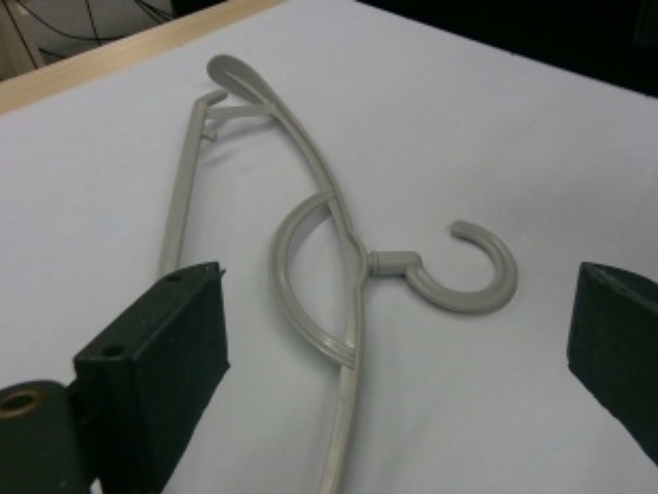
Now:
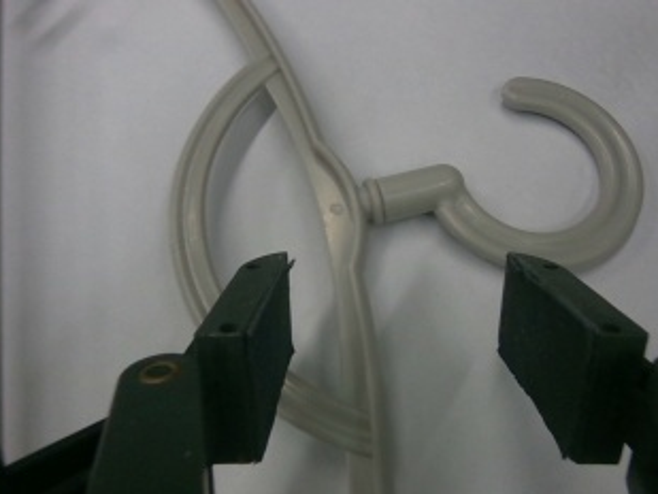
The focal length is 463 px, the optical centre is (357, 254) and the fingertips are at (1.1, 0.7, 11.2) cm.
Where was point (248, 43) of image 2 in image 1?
[321, 181]
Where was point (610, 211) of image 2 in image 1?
[498, 287]
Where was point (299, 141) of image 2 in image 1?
[340, 230]
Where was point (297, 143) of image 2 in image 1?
[339, 231]
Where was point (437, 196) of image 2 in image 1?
[407, 265]
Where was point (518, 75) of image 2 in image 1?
[460, 219]
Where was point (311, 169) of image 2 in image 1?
[344, 243]
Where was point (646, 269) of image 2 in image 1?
[514, 319]
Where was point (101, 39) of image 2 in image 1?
[240, 168]
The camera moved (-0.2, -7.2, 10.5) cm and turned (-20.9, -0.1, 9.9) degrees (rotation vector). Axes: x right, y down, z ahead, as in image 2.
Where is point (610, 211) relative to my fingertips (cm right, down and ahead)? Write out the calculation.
In image 1: (498, 287)
Lens distortion: small
Without the rotation = (498, 287) rotated by (20.9, 0.1, -9.9) degrees = (495, 88)
Disparity in y = 88 - 211 = -123 px
Pixels from centre = 88 - 254 = -166 px
Depth = (focal length * move down - pixels from centre * move ahead) / disparity = (463 * (-7.2) - (-166) * 10.5) / (-123) = (-3333.6 - (-1743)) / (-123) = -1590.6 / (-123) = 12.9 cm
Right of the camera = (x - centre x) * depth / focal length = (610 - 357) * 12.9 / 463 = 7.0 cm
Down from the camera = (y - centre y) * depth / focal length = (211 - 254) * 12.9 / 463 = -1.2 cm
Offset = (right, down, depth) - fingertips = (7.0, -1.2, 12.9) - (1.1, 0.7, 11.2) = (5.9, -1.9, 1.7) cm
Is that point where the fingertips would close? no
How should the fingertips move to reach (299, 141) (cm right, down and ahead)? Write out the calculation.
In image 1: (340, 230)
Lens distortion: small
Without the rotation = (340, 230) rotated by (20.9, 0.1, -9.9) degrees = (319, 54)
Disparity in y = 54 - 141 = -87 px
Pixels from centre = 54 - 254 = -200 px
Depth = (focal length * move down - pixels from centre * move ahead) / disparity = (463 * (-7.2) - (-200) * 10.5) / (-87) = (-3333.6 - (-2100)) / (-87) = -1233.6 / (-87) = 14.2 cm
Right of the camera = (x - centre x) * depth / focal length = (299 - 357) * 14.2 / 463 = -1.8 cm
Down from the camera = (y - centre y) * depth / focal length = (141 - 254) * 14.2 / 463 = -3.5 cm
Offset = (right, down, depth) - fingertips = (-1.8, -3.5, 14.2) - (1.1, 0.7, 11.2) = (-2.9, -4.2, 3.0) cm
Is that point where the fingertips would close? no
